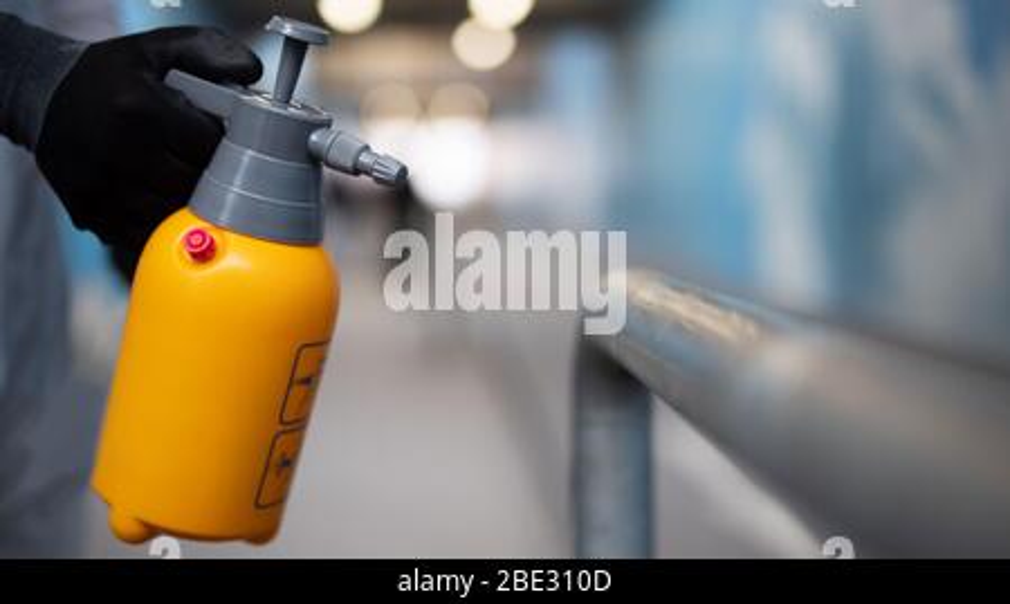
Question: Depth to the black glove seen at (135,129), please. No need to be exact. Don't use digits.
Answer: Nine hundred ninety-four millimetres

Question: Which is farther out, the spot at pixel (10,317) or the pressure sprayer seen at (232,319)?
Answer: The spot at pixel (10,317)

Question: Under 400 millimetres from the camera, the spot at pixel (207,342)?
Answer: No

Question: Does the spot at pixel (153,465) fall at a range of less than 2000 millimetres from the camera?
Answer: Yes

Question: Estimate depth: the spot at pixel (72,425). No need to be exact. Don't use digits.
Answer: One thousand three hundred thirty-eight millimetres

Question: I'm wondering how far the black glove seen at (135,129) is from the spot at pixel (207,342). No need to be exact. Don't use digits.
Answer: One hundred thirty-seven millimetres

Question: What's the distance between the spot at pixel (10,317) and the pressure sprayer seen at (232,319)? No need to be exact. Don't use digits.
Answer: Four hundred four millimetres

